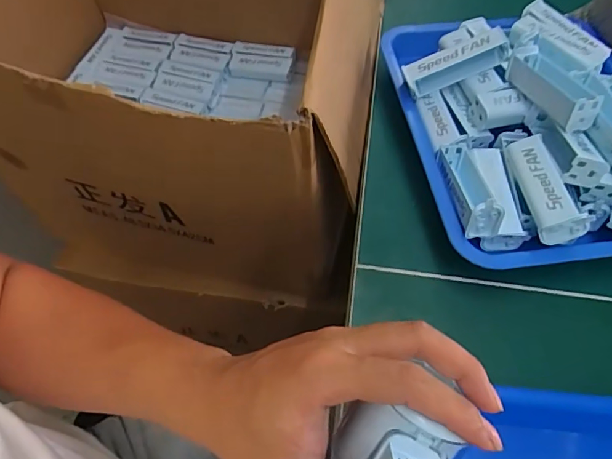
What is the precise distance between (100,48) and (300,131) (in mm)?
629

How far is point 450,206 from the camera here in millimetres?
418

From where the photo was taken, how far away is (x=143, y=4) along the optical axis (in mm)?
778

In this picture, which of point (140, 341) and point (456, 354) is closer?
point (456, 354)

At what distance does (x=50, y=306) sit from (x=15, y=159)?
13.25 inches

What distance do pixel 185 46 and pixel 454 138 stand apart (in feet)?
1.760

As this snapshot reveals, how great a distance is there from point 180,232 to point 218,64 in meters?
0.323

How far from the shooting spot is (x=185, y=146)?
16.31 inches

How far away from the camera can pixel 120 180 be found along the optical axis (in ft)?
1.715

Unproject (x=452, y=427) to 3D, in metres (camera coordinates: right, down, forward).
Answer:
(0.063, 0.086, 0.203)

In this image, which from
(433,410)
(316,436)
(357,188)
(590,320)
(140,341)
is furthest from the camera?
(357,188)

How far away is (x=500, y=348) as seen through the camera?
1.405 ft

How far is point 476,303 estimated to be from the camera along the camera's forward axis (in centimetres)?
41.9

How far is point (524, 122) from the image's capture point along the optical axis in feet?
1.532

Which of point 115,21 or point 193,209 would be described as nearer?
point 193,209

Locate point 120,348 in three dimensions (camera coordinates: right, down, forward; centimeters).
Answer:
(-11.5, 7.4, 29.2)

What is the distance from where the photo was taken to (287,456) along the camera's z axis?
0.719 ft

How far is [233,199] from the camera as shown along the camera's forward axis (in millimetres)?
503

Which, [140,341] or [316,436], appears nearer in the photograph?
[316,436]

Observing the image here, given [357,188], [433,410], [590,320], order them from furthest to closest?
[357,188], [590,320], [433,410]

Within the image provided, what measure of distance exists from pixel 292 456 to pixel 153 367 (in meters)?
0.102

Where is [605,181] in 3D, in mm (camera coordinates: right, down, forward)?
(253, -40, 398)

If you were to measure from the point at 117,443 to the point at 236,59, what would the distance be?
583 millimetres
